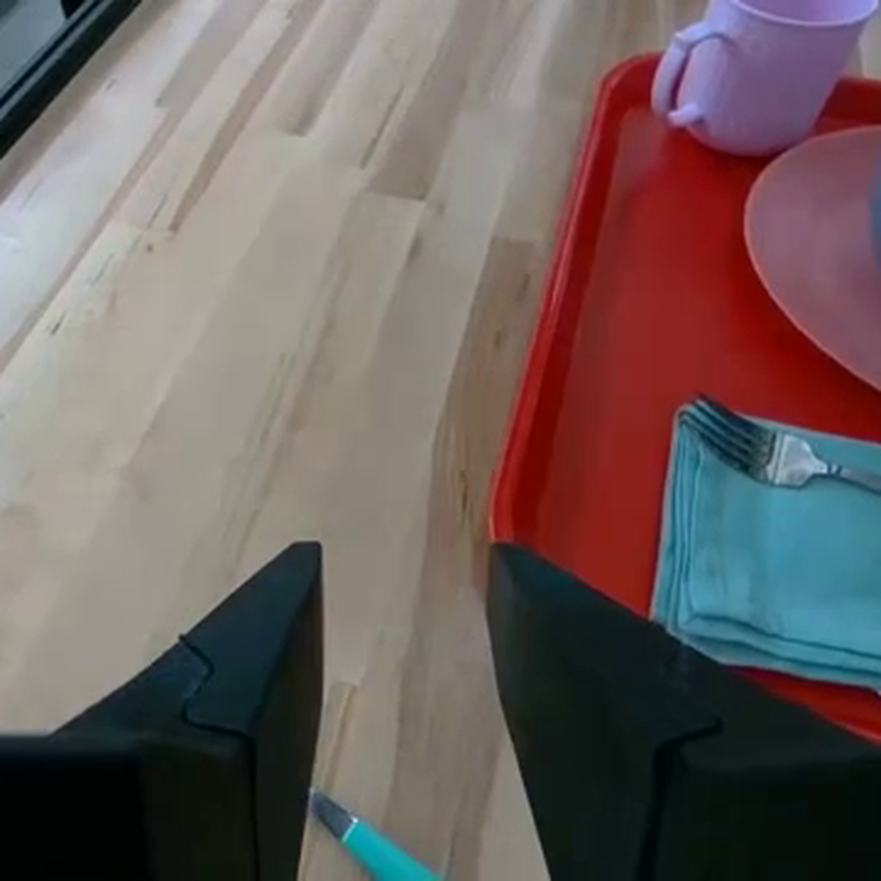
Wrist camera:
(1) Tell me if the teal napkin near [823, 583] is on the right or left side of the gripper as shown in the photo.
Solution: Right
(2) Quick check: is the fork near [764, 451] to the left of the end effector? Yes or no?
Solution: No
